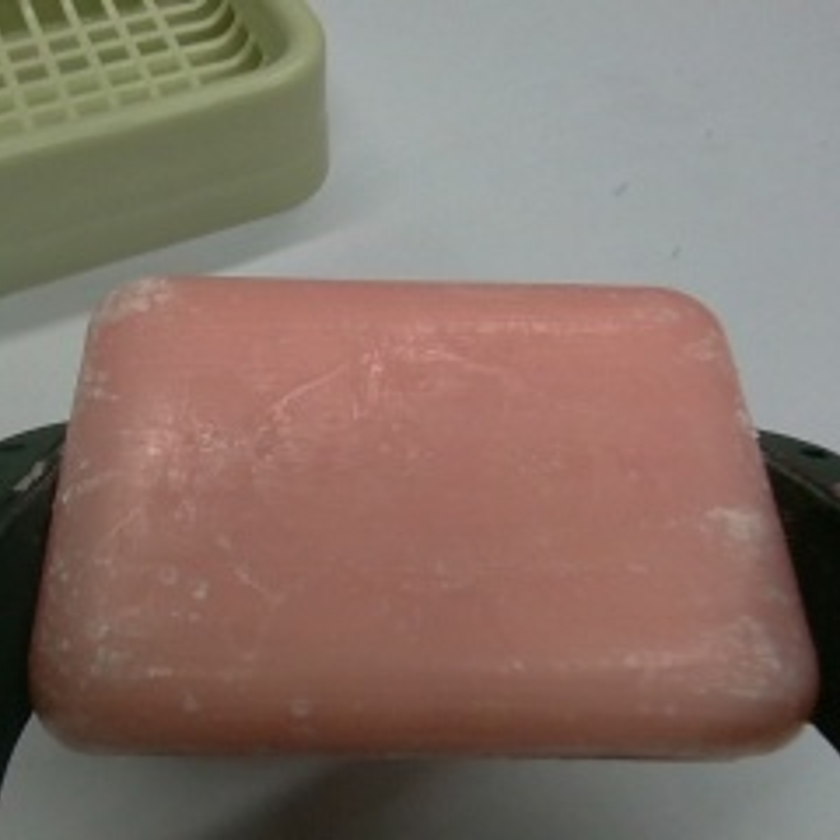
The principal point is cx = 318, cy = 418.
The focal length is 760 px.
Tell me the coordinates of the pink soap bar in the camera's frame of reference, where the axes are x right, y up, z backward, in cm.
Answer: 0.9, -1.2, -7.1
